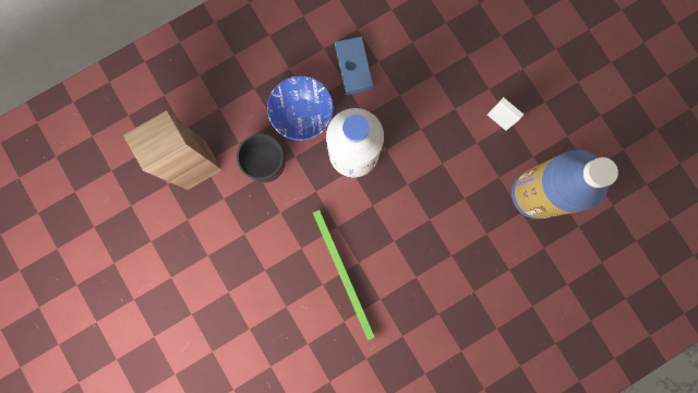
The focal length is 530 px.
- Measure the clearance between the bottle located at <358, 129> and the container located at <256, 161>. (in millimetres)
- 60 mm
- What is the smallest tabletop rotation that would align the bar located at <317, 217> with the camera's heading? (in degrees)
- 26 degrees
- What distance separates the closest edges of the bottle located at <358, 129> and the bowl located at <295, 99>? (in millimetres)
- 12 mm
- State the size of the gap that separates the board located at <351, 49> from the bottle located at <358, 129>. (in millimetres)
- 49 mm
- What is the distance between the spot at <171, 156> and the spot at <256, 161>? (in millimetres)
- 165 mm
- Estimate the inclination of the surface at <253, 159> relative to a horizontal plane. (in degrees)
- 0 degrees
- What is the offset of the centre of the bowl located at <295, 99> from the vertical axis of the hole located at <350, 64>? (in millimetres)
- 96 mm
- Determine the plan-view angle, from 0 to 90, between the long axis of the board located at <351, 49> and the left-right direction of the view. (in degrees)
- 78 degrees
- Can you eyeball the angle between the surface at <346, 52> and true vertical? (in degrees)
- 90 degrees
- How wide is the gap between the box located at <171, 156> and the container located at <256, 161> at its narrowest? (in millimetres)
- 29 mm
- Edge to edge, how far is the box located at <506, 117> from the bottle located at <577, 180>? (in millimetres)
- 63 mm
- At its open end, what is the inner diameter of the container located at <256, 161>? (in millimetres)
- 56 mm
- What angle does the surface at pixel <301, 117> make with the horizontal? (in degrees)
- 0 degrees
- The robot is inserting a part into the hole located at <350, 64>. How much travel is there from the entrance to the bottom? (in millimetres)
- 8 mm
